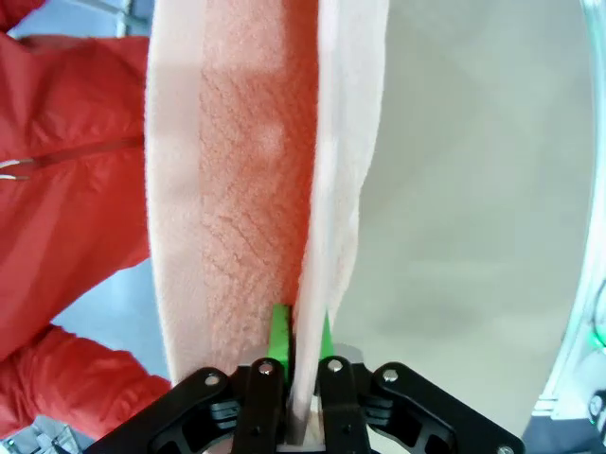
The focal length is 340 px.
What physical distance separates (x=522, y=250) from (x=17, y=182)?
63.2 centimetres

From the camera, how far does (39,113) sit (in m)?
0.286

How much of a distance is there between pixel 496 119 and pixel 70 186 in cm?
54.7

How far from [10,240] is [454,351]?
610 mm

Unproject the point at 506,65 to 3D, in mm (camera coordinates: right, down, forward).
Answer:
(275, -225, 368)

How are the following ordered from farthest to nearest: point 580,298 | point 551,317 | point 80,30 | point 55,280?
point 80,30, point 580,298, point 551,317, point 55,280

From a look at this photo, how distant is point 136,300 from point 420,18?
196.8cm

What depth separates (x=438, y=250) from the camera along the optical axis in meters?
0.446

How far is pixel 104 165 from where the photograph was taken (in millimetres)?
382

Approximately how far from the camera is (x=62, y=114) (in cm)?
31.5

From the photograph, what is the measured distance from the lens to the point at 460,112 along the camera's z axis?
403 mm

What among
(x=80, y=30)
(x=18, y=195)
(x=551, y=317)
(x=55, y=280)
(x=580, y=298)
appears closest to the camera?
(x=18, y=195)

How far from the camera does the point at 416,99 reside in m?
0.418

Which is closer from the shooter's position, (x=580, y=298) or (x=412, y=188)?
(x=412, y=188)

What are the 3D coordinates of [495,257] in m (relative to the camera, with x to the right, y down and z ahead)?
(0.267, 0.035, 0.423)

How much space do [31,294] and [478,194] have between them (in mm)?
584

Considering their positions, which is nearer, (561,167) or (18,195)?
(18,195)

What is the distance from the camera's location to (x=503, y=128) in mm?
388

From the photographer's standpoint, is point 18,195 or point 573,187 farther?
point 573,187

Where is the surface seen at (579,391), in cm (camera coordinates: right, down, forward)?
(60.5, 34.8, 51.4)

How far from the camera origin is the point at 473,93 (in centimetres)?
39.2

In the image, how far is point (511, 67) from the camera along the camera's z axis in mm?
366

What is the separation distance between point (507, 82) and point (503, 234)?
20.8cm
